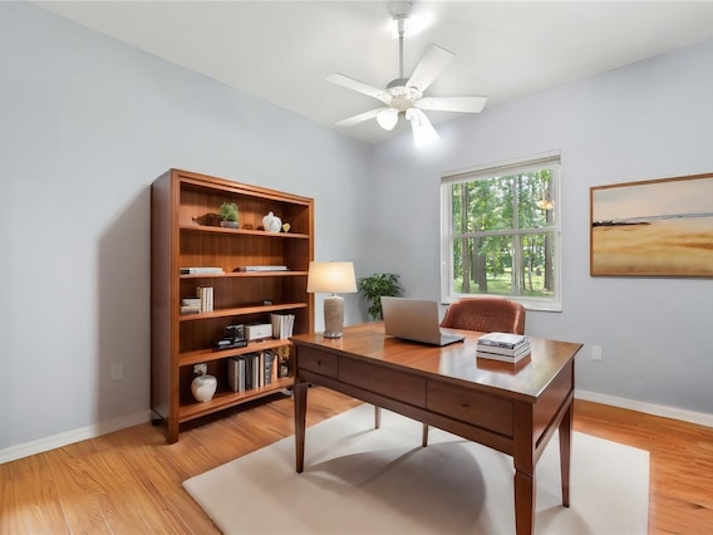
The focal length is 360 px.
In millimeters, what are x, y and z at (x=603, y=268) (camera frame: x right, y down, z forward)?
(2075, 6, 2884)

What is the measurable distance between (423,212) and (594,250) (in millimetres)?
1792

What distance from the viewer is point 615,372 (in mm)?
2847

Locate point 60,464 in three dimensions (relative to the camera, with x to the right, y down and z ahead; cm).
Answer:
(-175, 117, 220)

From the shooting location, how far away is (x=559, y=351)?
161 centimetres

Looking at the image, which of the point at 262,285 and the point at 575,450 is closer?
the point at 575,450

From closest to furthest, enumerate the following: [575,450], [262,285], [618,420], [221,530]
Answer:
[221,530] < [575,450] < [618,420] < [262,285]

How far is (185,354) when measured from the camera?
2.73m

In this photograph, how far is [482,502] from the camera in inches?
67.4

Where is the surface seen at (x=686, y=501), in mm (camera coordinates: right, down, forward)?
(1640, 1165, 1688)

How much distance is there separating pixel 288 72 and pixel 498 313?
258 cm

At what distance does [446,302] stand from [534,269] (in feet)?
3.26

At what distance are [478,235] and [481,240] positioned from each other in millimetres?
64

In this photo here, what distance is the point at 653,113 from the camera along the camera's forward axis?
2.66 metres

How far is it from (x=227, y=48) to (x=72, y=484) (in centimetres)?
297

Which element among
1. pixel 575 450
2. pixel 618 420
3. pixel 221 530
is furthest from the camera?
pixel 618 420

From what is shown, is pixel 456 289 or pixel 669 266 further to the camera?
pixel 456 289

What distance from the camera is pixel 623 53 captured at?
2.61 metres

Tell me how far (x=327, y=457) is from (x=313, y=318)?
4.51 ft

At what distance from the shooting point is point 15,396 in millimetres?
2268

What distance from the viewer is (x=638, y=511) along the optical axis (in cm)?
162

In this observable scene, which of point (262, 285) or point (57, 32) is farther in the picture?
point (262, 285)

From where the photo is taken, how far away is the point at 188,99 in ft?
9.90
